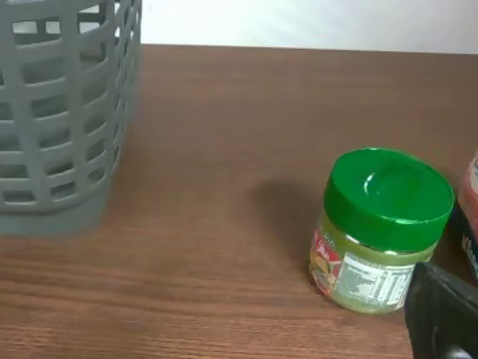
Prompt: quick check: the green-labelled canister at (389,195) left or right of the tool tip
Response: right

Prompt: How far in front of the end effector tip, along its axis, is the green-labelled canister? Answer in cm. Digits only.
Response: 12.8

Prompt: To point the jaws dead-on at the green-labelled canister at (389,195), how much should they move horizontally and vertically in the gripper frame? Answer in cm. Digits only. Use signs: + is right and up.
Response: (11.1, -6.1)

